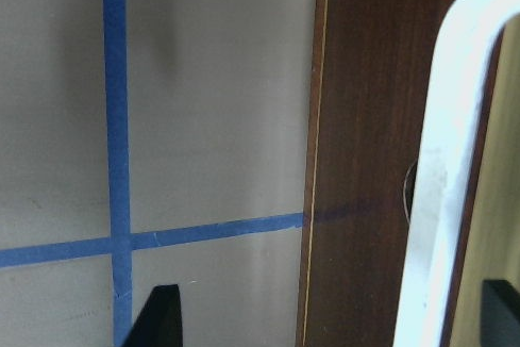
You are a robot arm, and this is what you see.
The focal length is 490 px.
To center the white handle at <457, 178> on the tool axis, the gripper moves 3 cm to the right and 4 cm up.
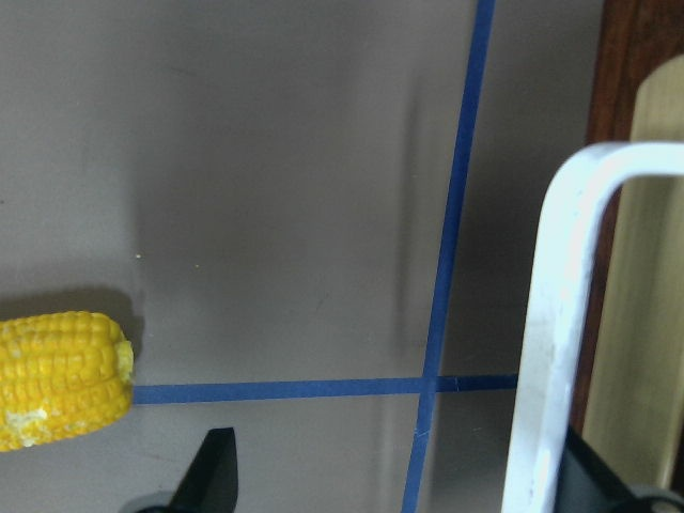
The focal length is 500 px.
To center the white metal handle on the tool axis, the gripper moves 4 cm to the right and 5 cm up.
